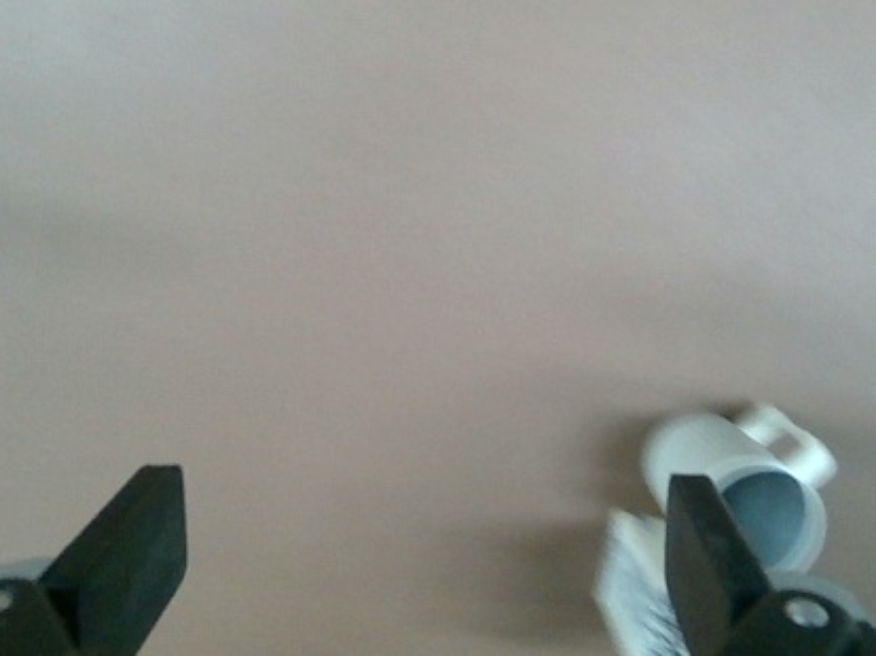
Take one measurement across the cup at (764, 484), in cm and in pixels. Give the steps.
Actual span ≈ 12.3 cm
Edge pixels: (662, 423), (825, 521)
Apparent span = √((825 - 662)² + (521 - 423)²) = 190 px
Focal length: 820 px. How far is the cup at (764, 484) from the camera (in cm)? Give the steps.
Distance = focal length × actual span / apparent span = 820 × 12.3 / 190 = 53.1 cm
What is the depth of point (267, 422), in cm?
56.5
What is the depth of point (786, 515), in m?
0.540
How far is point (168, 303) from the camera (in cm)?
55.1
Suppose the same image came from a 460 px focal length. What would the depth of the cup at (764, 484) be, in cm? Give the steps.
Distance = focal length × actual span / apparent span = 460 × 12.3 / 190 = 29.8 cm
